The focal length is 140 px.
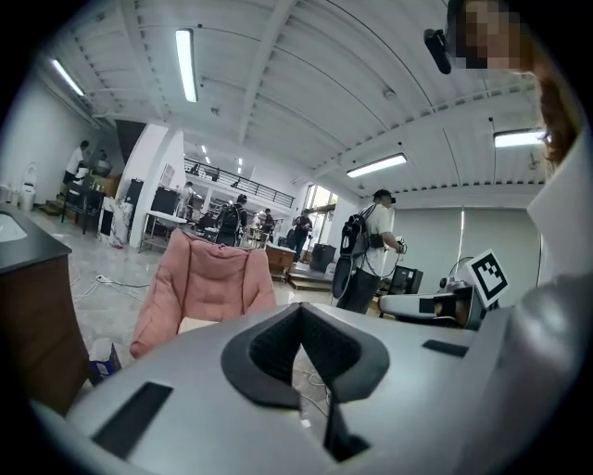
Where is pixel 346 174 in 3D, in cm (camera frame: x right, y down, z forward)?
(120.0, -150.0, 314.0)

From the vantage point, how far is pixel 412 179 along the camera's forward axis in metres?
2.335

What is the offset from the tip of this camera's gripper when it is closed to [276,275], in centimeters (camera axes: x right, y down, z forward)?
(-45.1, 79.8, 289.0)

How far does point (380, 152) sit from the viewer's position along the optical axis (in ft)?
6.686

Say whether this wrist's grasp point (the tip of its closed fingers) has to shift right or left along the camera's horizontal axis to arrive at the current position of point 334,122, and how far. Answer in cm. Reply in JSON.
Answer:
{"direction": "right", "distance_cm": 56.3}

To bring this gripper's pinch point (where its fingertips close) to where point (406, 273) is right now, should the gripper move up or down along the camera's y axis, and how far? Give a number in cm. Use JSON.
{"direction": "down", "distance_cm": 57.4}

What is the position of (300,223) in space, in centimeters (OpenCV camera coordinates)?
(11.3, -38.3, 398.1)

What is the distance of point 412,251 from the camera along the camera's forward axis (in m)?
2.747

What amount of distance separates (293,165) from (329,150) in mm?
971

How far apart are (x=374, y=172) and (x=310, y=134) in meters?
1.581

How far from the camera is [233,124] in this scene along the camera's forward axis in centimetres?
221.7

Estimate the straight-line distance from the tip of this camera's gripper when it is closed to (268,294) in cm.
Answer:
72.5

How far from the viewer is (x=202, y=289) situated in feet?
2.198

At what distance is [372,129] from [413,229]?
2.545m

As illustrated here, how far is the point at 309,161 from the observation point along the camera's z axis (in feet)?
10.128

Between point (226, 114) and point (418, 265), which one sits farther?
point (418, 265)

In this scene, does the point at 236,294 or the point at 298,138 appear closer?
the point at 236,294

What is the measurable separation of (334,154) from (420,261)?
9.883 ft

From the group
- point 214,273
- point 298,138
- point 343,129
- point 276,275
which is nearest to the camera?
point 214,273

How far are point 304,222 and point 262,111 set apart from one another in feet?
9.261

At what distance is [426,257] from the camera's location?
2.454 meters

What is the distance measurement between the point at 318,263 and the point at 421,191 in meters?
3.312

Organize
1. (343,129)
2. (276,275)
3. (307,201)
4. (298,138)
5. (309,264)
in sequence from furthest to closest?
(307,201), (309,264), (276,275), (298,138), (343,129)

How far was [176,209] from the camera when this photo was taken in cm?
233.4

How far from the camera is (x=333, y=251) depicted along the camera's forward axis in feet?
13.858

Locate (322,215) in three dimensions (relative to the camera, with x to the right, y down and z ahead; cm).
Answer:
(98.0, -77.9, 514.7)
